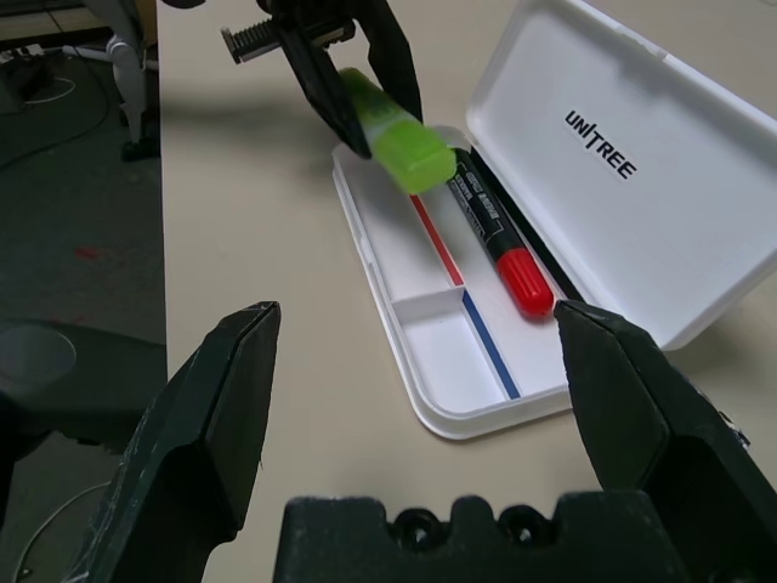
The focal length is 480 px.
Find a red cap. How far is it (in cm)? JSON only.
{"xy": [522, 276], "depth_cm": 22.0}
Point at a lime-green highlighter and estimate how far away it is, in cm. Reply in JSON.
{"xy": [414, 154], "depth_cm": 21.3}
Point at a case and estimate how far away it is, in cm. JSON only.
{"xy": [635, 164], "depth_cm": 20.4}
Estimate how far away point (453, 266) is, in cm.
23.6
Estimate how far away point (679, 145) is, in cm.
18.7
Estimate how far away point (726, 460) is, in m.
0.071
